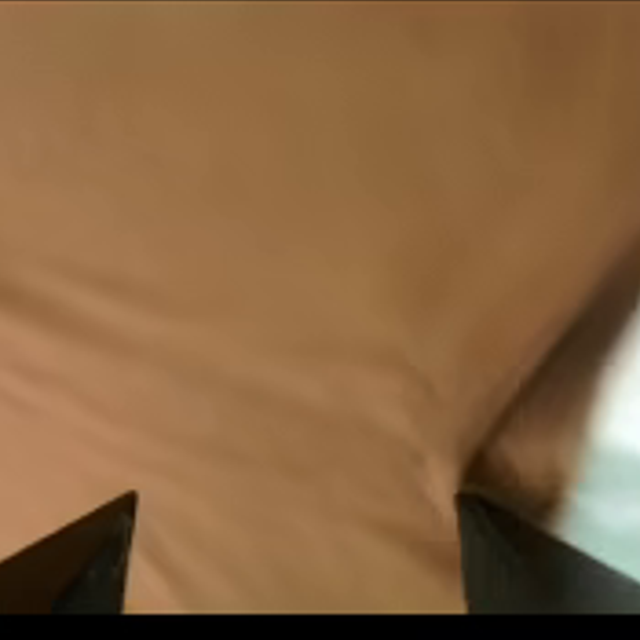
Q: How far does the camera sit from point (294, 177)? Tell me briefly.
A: 21.4 cm, roughly.
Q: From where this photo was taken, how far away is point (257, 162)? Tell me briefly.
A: Close to 21.7 cm.
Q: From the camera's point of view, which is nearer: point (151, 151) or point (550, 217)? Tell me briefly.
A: point (550, 217)
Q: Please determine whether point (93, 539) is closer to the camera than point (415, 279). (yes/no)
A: yes
